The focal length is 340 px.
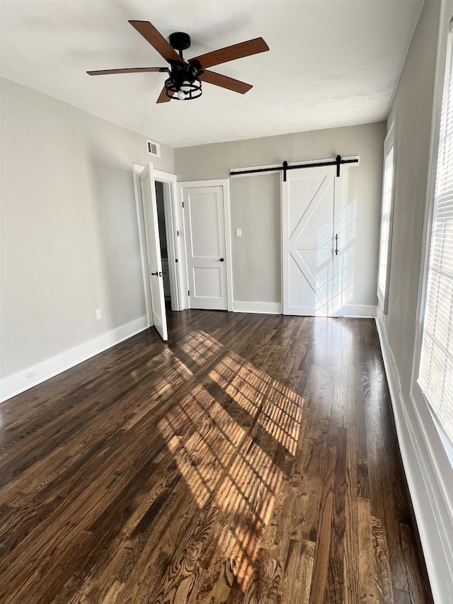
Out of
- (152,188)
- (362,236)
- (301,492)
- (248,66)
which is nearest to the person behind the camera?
(301,492)

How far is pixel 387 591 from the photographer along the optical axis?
130cm

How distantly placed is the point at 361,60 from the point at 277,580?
358 cm

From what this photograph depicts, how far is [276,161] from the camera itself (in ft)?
16.9

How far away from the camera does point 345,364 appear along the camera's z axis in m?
3.43

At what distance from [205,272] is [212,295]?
42 centimetres

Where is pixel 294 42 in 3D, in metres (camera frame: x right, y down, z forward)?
(0.50, -1.91, 2.53)

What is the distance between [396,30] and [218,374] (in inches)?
120

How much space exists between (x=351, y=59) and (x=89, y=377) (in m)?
3.69

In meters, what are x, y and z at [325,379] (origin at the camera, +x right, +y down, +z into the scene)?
(0.90, 0.70, 3.11)

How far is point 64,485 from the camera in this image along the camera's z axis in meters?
1.97

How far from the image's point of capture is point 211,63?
235cm

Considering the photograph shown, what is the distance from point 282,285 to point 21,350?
12.0 ft

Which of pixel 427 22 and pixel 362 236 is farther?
pixel 362 236

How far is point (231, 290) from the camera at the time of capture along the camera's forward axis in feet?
19.2

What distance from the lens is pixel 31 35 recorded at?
2.32 metres

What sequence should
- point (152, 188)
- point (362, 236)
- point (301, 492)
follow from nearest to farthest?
1. point (301, 492)
2. point (152, 188)
3. point (362, 236)

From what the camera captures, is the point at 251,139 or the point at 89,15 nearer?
the point at 89,15

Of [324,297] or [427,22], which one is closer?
[427,22]

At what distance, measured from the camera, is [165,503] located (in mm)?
1795

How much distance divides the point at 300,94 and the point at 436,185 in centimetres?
245

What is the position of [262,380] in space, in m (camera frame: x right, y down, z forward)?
(0.34, 0.72, 3.17)

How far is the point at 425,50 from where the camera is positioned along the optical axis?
79.9 inches
